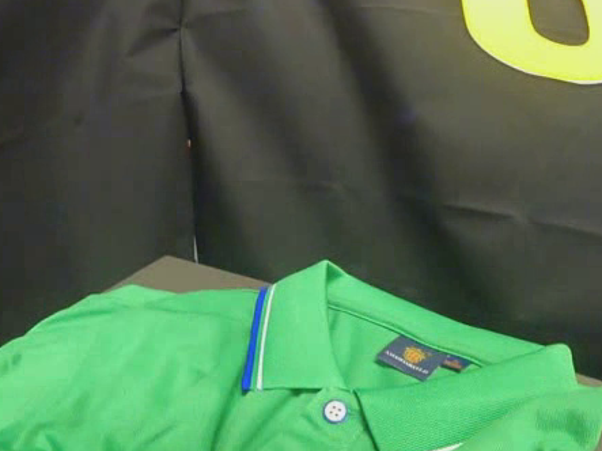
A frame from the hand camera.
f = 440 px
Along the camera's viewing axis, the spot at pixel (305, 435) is 0.16 meters out.
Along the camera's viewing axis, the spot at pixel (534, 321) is 0.71 meters out.
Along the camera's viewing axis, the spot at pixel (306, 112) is 0.77 meters out.
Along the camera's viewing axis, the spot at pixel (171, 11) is 0.71 meters out.
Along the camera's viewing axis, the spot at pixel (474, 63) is 0.67 meters out.
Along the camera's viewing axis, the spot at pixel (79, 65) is 0.61 meters out.
